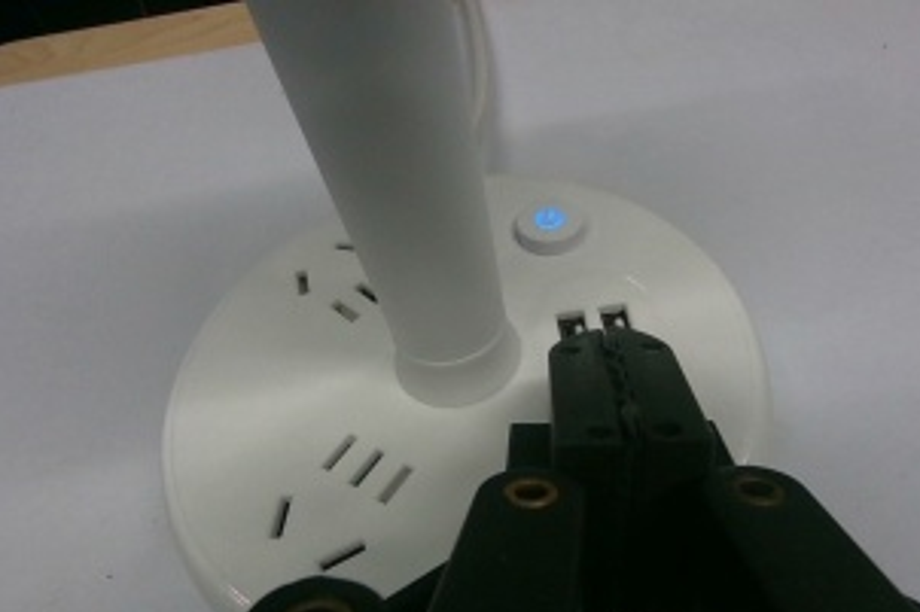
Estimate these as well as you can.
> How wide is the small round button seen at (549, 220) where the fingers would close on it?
The physical width of the small round button seen at (549, 220) comes out to 1.5 cm.
